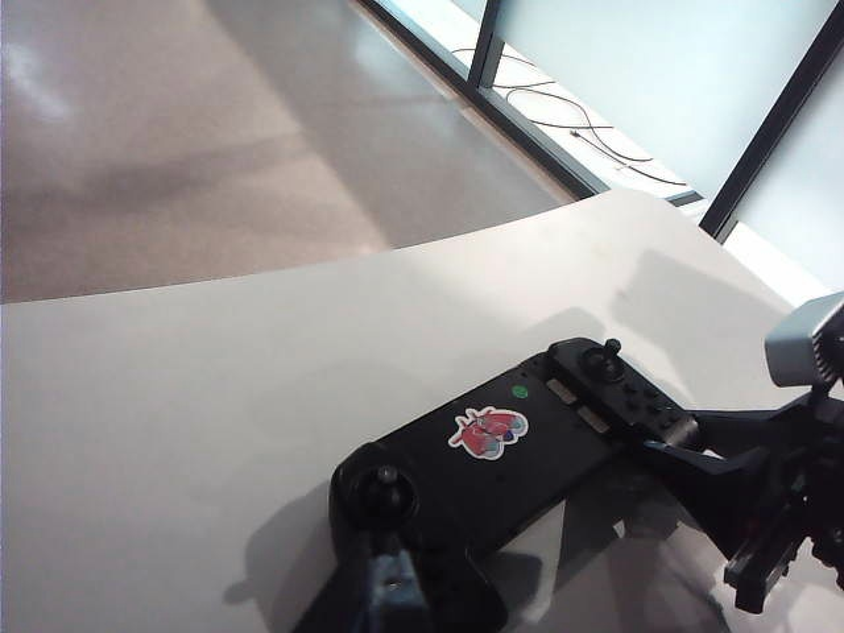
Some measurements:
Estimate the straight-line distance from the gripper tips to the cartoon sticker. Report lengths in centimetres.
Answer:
25.6 cm
